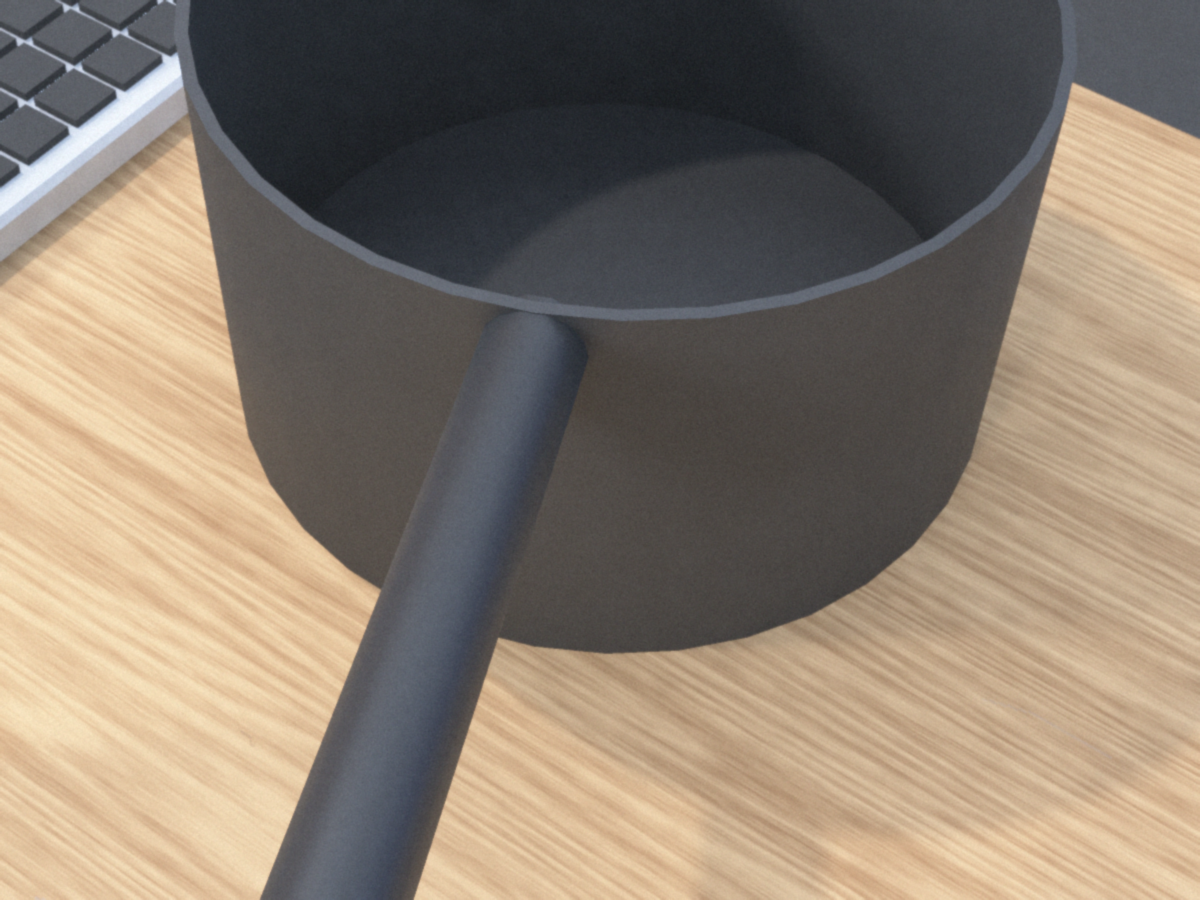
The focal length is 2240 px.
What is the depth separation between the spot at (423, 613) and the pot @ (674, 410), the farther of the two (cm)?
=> 8.9
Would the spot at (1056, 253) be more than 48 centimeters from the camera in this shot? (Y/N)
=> Y
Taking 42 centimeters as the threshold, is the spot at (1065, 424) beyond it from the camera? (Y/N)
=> Y
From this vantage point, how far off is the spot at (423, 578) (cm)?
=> 37.5
